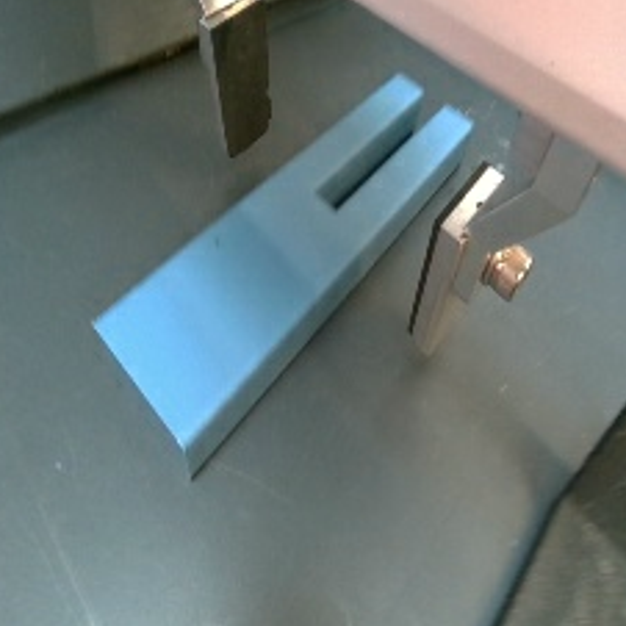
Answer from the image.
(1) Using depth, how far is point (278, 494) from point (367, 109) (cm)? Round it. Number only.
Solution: 12
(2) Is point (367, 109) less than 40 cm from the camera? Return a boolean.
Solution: True
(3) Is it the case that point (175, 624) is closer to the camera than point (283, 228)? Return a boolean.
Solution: True
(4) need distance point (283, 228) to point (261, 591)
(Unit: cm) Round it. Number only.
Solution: 8
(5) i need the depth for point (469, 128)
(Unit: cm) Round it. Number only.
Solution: 18
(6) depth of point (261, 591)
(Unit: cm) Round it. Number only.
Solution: 10
